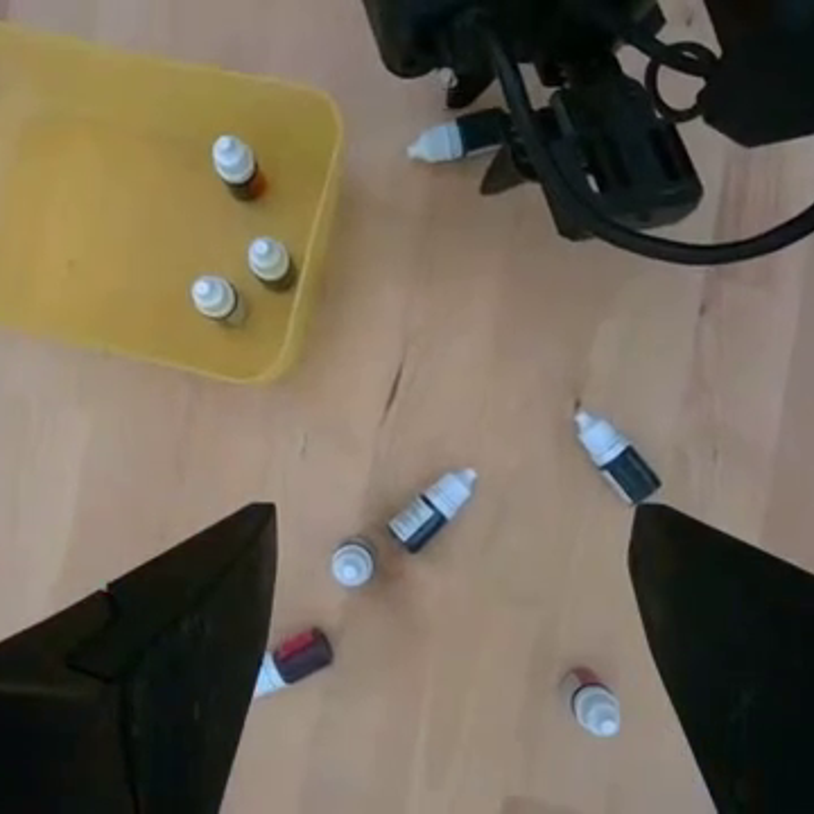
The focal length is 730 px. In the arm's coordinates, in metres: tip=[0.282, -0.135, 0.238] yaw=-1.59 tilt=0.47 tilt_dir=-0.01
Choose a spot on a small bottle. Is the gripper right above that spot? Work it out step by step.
Small bottle: pixel (414, 527)
Going straight down, the gripper lands at: (399, 515)
Error right in the picture: about 0.007 m
Error up in the picture: about -0.006 m
Picture right, in the arm's axes = (cos(yaw), sin(yaw)) = (cos(-1.59), sin(-1.59)) = (-0.019, -1.000)
Picture up, in the arm's axes = (-sin(yaw), cos(yaw)) = (1.000, -0.019)
Move = error right * picture right + error up * picture up = 0.007 * (-0.019, -1.000) + (-0.006) * (1.000, -0.019) = (-0.006, -0.007) m
New position = tip + move = (0.282, -0.135) + (-0.006, -0.007) = (0.276, -0.142) m
Length of the move = sqrt((-0.006)^2 + (-0.007)^2) = 0.009 m
Lined up (within 0.02 m)? 0.009 < 0.02, so yes
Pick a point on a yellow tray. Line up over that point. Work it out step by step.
Yellow tray: pixel (57, 215)
Going straight down, the gripper lands at: (399, 515)
Error right in the picture: about -0.175 m
Error up in the picture: about 0.151 m
Picture right, in the arm's axes = (cos(yaw), sin(yaw)) = (cos(-1.59), sin(-1.59)) = (-0.019, -1.000)
Picture up, in the arm's axes = (-sin(yaw), cos(yaw)) = (1.000, -0.019)
Move = error right * picture right + error up * picture up = -0.175 * (-0.019, -1.000) + 0.151 * (1.000, -0.019) = (0.154, 0.172) m
New position = tip + move = (0.282, -0.135) + (0.154, 0.172) = (0.436, 0.037) m
Length of the move = sqrt(0.154^2 + 0.172^2) = 0.231 m
Lined up before moving (within 0.02 m)? 0.231 >= 0.02, so no
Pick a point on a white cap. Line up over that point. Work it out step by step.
White cap: pixel (234, 154)
Going straight down, the gripper lands at: (399, 515)
Error right in the picture: about -0.074 m
Error up in the picture: about 0.160 m
Picture right, in the arm's axes = (cos(yaw), sin(yaw)) = (cos(-1.59), sin(-1.59)) = (-0.019, -1.000)
Picture up, in the arm's axes = (-sin(yaw), cos(yaw)) = (1.000, -0.019)
Move = error right * picture right + error up * picture up = -0.074 * (-0.019, -1.000) + 0.160 * (1.000, -0.019) = (0.161, 0.071) m
New position = tip + move = (0.282, -0.135) + (0.161, 0.071) = (0.443, -0.064) m
Length of the move = sqrt(0.161^2 + 0.071^2) = 0.176 m
Lined up before moving (within 0.02 m)? 0.176 >= 0.02, so no
